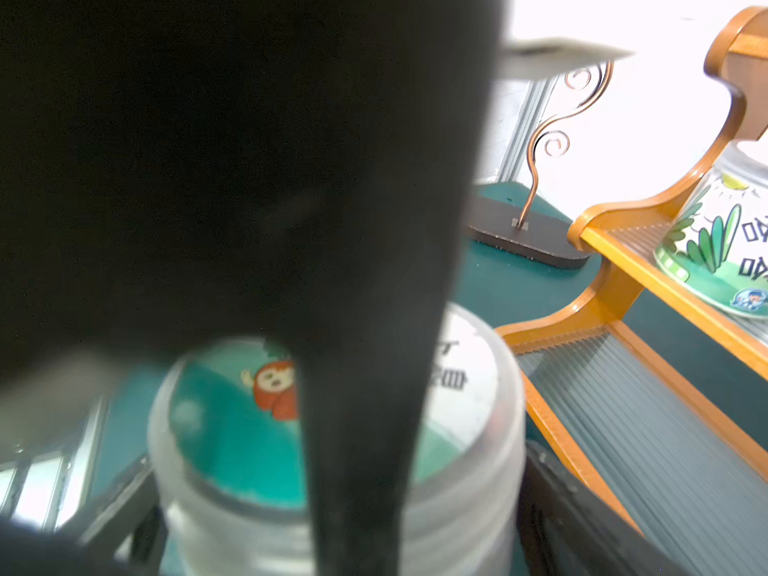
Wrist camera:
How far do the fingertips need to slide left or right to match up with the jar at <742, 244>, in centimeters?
That's 26.6 centimeters to the right.
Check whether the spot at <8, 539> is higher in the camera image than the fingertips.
No.
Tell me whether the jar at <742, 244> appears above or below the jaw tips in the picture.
In the picture, the jar at <742, 244> is above the jaw tips.
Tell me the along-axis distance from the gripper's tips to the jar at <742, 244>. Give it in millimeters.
Roughly 151 millimeters.
